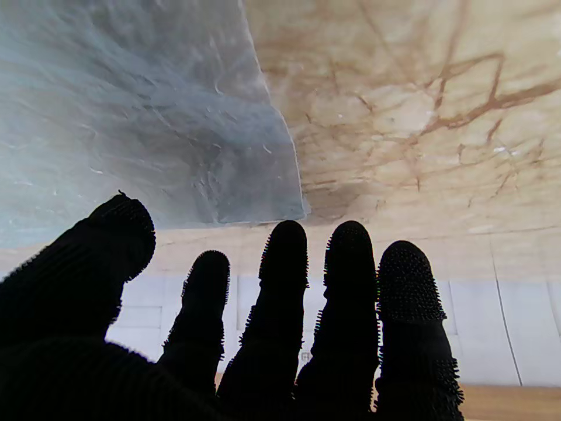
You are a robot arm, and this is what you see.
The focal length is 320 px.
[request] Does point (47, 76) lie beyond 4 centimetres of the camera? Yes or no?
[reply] Yes.
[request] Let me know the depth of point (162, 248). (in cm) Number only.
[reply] 26.7
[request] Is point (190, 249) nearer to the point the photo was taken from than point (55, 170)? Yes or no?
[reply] No.
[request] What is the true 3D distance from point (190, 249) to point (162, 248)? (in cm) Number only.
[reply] 2.5
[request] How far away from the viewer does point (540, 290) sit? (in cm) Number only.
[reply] 38.0
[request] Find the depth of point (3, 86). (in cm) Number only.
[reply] 8.2
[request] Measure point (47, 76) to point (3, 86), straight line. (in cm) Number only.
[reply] 1.6
